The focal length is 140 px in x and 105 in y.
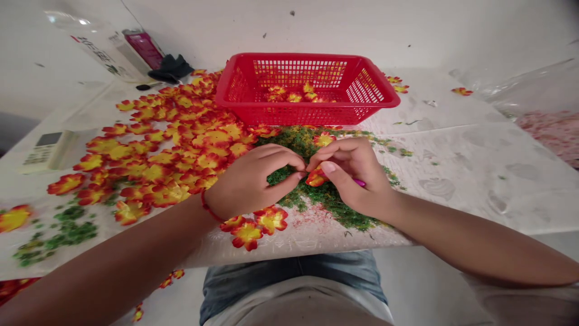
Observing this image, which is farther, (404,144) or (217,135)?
(404,144)

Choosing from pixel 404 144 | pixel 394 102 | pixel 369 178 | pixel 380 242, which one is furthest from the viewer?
pixel 404 144

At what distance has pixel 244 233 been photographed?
22.6cm

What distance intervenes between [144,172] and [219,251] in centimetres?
22.5

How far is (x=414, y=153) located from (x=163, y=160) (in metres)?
0.532

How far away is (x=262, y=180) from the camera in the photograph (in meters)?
0.167

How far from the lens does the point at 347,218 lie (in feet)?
0.783

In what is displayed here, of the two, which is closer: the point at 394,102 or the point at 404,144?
the point at 394,102

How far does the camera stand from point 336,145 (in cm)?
16.2

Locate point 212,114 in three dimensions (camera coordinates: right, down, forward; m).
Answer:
(-0.164, -0.139, 0.309)

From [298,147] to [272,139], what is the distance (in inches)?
2.37

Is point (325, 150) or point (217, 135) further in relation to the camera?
point (217, 135)

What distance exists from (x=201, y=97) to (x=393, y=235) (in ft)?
1.911

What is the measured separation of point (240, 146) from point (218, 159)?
50mm

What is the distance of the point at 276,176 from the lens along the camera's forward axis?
19.4 centimetres

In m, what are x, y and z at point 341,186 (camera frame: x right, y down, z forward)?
(0.061, 0.036, 0.160)

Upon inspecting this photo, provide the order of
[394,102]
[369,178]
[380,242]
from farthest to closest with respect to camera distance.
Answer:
[394,102] → [380,242] → [369,178]

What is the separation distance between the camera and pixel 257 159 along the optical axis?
0.544ft

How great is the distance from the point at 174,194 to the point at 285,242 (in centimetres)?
21.7

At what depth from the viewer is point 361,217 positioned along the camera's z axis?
0.783 feet

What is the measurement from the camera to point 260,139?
0.301 metres

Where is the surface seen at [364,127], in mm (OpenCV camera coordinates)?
(195, -118, 360)

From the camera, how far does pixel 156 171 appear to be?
0.838ft
